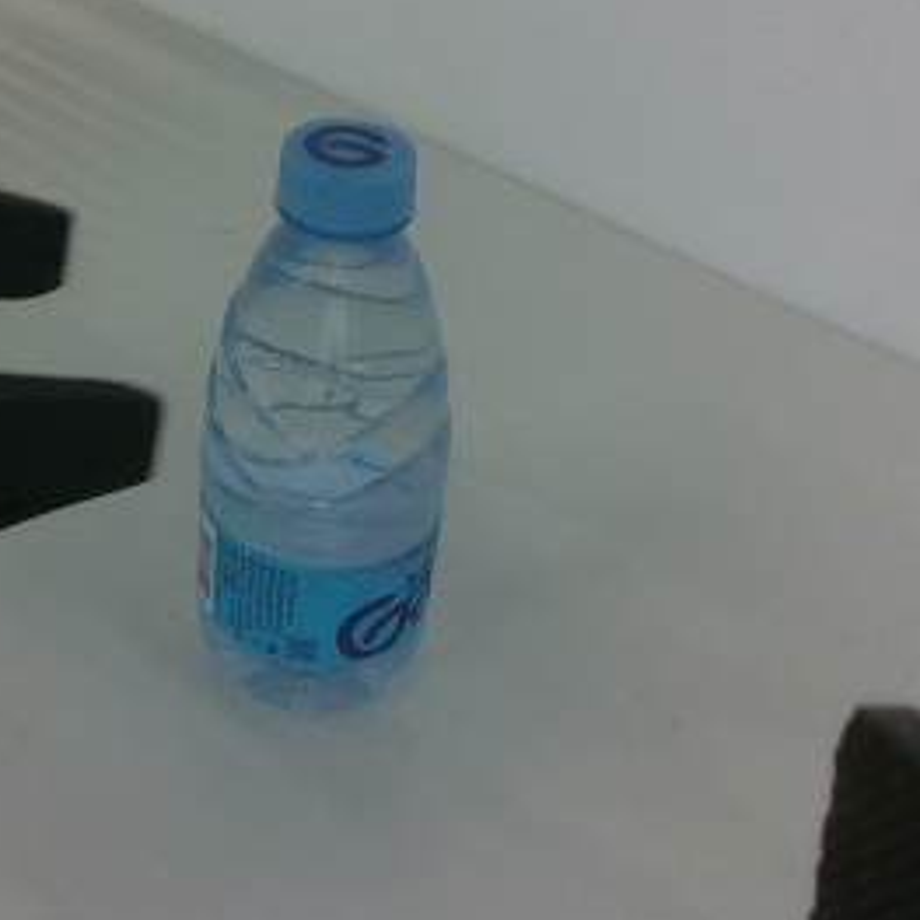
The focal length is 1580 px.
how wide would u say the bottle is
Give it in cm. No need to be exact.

I'd estimate 6 cm.

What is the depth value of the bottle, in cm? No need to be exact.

That's 37 cm.

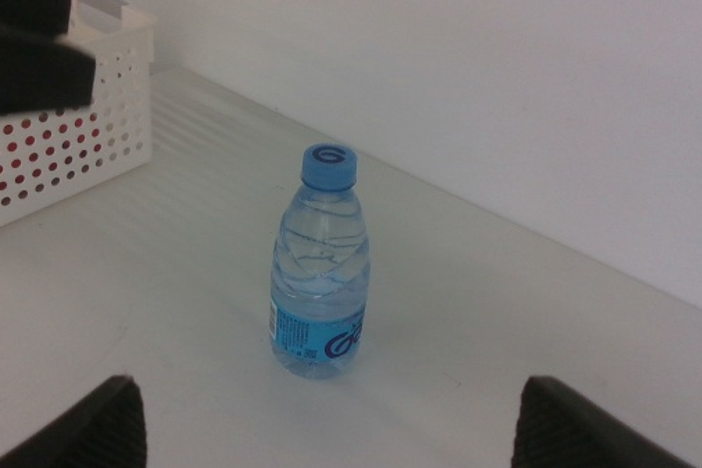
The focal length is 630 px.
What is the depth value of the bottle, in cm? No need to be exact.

That's 37 cm.

